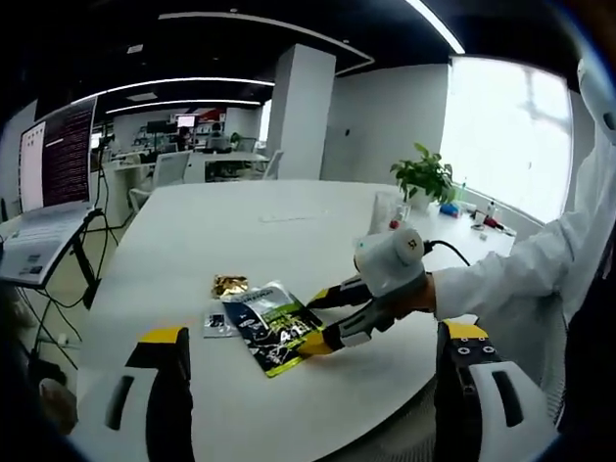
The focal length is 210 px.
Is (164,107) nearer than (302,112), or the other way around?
(302,112)

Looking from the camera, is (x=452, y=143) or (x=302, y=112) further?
(x=302, y=112)

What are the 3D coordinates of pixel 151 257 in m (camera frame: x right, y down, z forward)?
(-0.364, 0.062, 0.378)

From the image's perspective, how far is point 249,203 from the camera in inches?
30.98

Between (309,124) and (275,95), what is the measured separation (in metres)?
0.84

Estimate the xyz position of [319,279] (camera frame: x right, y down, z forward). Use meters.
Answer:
(0.023, 0.097, 0.406)

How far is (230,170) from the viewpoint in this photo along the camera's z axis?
3298mm

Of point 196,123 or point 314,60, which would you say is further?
point 196,123

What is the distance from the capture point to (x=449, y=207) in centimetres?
107.3

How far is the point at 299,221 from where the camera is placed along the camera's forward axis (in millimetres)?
668

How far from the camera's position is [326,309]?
1.079 ft

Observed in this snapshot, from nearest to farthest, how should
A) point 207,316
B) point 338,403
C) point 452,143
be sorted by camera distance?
point 338,403
point 207,316
point 452,143

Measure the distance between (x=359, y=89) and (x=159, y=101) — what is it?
4.91m

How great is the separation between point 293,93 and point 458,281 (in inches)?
126.34

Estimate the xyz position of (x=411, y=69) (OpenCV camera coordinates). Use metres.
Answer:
(1.550, -2.439, 2.120)

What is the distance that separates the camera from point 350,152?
11.243 ft

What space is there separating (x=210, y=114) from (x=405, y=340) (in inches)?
241.80

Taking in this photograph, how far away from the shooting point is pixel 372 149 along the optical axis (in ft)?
9.92

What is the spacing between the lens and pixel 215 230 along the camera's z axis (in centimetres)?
54.4

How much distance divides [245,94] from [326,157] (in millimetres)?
3282

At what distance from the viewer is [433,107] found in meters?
2.04

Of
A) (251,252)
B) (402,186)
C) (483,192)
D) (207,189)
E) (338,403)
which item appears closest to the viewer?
(338,403)

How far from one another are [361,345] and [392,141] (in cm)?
309.7
